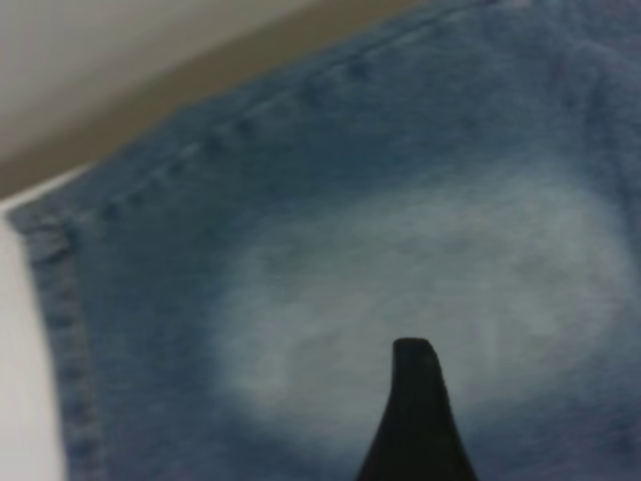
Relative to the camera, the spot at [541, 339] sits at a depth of 25.7 cm.
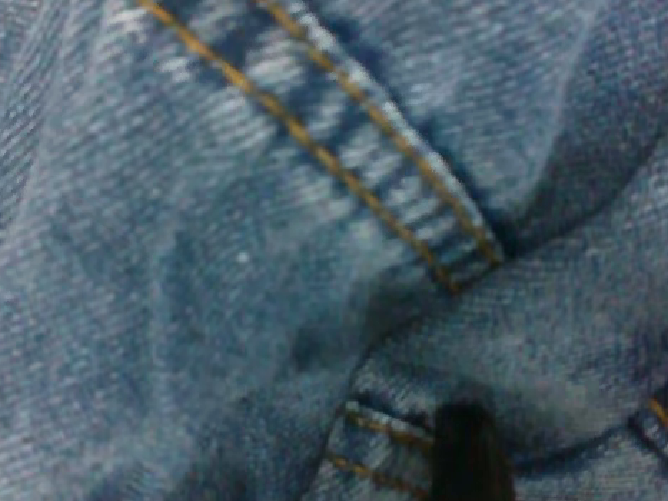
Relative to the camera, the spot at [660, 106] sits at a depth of 11.2 cm.
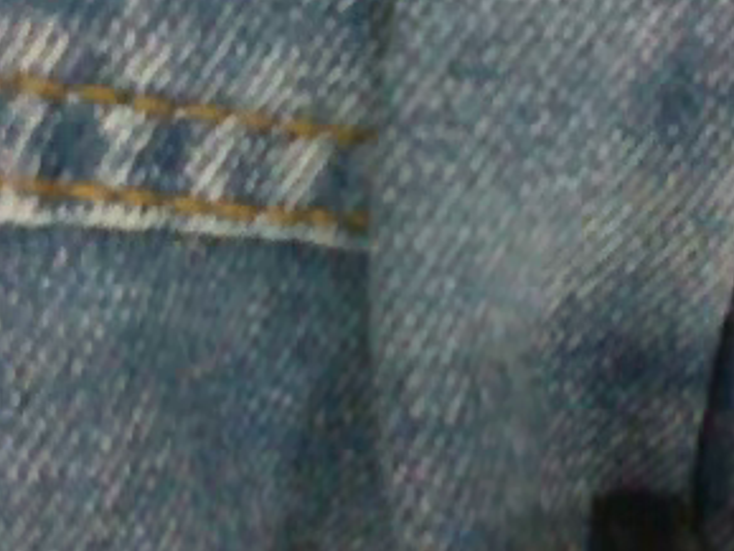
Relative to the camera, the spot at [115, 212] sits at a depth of 10.9 cm.
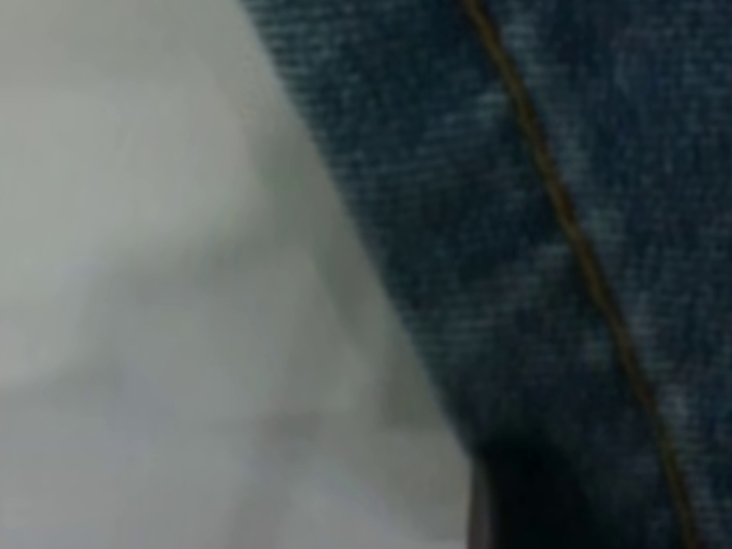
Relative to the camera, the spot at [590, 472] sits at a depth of 12.5 cm.
